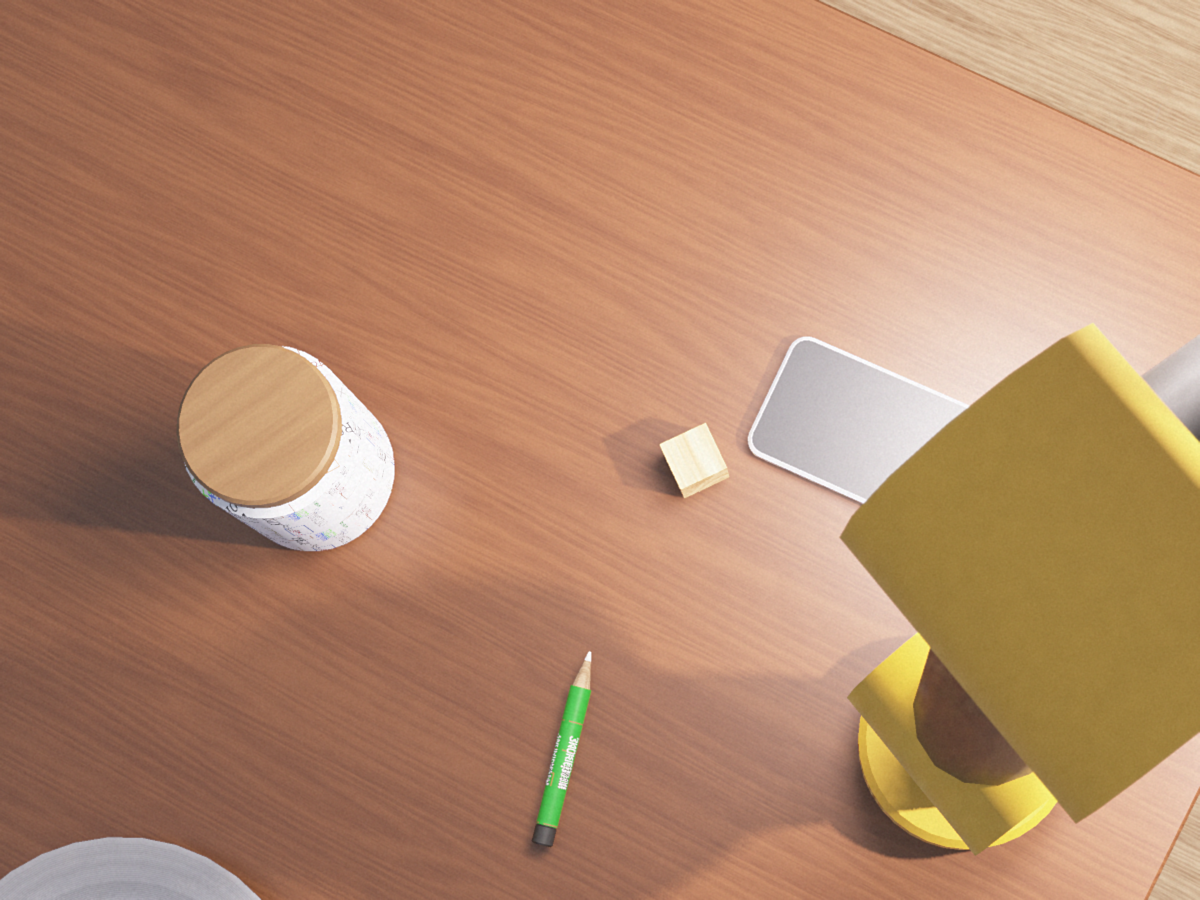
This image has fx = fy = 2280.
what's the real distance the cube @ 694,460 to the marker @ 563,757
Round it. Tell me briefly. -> The segment joining the cube @ 694,460 and the marker @ 563,757 has a length of 7 in.
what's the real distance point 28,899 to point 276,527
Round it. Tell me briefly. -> The segment joining point 28,899 and point 276,527 has a length of 10 in.
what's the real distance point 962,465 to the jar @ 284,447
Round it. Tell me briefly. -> The segment joining point 962,465 and the jar @ 284,447 has a length of 26 in.
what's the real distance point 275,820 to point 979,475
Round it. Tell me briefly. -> The segment joining point 275,820 and point 979,475 has a length of 31 in.
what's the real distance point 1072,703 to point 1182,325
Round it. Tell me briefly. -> The segment joining point 1072,703 and point 1182,325 has a length of 29 in.
